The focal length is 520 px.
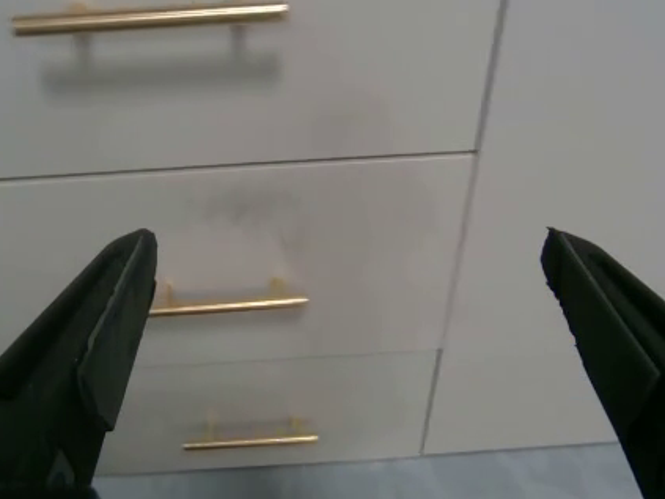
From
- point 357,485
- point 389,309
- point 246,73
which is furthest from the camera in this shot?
point 357,485

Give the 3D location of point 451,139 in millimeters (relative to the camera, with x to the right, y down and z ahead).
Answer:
(80, -74, 351)

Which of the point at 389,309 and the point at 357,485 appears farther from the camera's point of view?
the point at 357,485

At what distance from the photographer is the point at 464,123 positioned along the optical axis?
1.125 ft

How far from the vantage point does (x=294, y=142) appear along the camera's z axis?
1.115ft

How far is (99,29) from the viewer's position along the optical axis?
0.267 meters

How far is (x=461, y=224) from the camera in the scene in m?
0.408

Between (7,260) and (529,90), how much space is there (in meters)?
0.395

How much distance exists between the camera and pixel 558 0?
290 mm

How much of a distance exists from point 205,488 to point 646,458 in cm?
69.5

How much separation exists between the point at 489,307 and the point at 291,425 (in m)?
0.272

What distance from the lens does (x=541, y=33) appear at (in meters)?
0.304

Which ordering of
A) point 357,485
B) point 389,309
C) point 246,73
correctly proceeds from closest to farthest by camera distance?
point 246,73
point 389,309
point 357,485

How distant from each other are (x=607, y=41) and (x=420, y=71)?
11.2 cm

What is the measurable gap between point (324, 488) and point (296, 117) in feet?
1.747

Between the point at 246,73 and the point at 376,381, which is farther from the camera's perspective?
the point at 376,381

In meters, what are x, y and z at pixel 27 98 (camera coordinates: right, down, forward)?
(-0.181, -0.090, 0.300)

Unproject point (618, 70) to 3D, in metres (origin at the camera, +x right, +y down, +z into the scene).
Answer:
(0.178, -0.112, 0.326)

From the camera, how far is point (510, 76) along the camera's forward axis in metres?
0.322

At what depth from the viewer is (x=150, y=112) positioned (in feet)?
1.032

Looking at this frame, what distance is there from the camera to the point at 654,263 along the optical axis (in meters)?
0.467

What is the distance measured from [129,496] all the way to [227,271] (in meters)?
0.449
